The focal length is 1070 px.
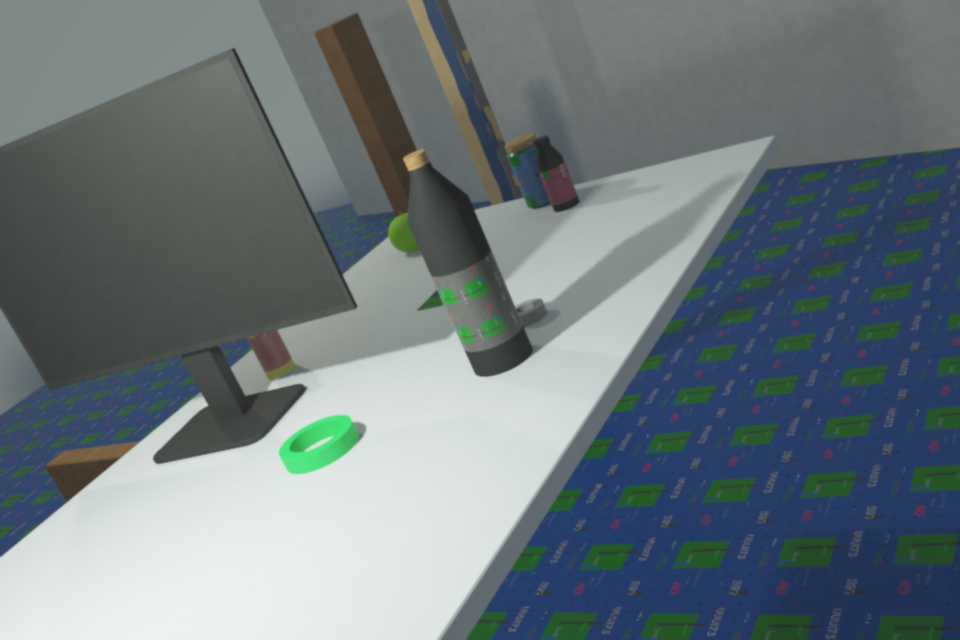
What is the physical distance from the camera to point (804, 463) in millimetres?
2576

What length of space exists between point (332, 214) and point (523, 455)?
6.56m

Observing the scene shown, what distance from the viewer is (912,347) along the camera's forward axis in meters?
2.86

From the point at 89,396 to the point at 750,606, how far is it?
4417 mm

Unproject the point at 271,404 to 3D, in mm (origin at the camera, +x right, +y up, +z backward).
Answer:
(-324, -131, -1670)

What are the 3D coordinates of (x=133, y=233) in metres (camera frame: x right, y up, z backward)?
(-0.505, 0.126, -1.565)

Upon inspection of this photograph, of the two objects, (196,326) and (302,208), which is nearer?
(302,208)

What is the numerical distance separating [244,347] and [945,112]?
3.37m

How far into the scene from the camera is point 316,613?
1.08m

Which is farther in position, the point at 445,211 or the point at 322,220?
the point at 322,220

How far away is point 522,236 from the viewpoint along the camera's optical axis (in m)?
2.00

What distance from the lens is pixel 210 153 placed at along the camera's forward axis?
145.9cm

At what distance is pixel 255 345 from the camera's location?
179.4 cm

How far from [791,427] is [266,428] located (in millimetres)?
1606

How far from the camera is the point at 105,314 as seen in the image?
1.66 meters

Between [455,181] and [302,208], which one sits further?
[455,181]

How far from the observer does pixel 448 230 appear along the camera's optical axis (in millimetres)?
1378
